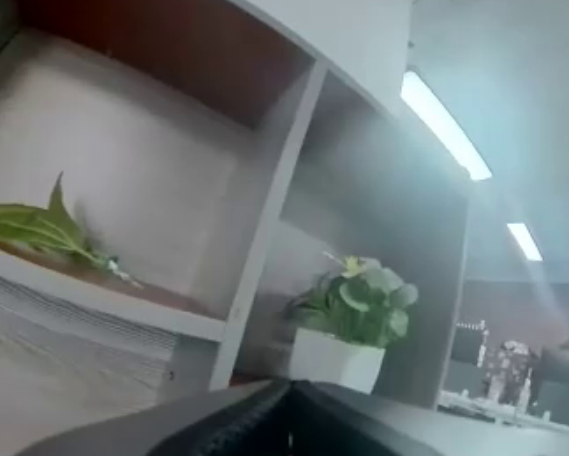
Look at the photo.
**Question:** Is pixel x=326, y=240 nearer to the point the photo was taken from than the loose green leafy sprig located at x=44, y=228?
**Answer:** no

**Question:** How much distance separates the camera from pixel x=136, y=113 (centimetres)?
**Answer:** approximately 24.5 centimetres

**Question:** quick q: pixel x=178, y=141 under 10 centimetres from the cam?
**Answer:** no

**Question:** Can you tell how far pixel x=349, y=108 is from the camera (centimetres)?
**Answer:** approximately 23.1 centimetres

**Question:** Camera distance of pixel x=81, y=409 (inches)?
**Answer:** approximately 7.1 inches

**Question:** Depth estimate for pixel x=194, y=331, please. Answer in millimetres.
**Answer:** approximately 128 millimetres

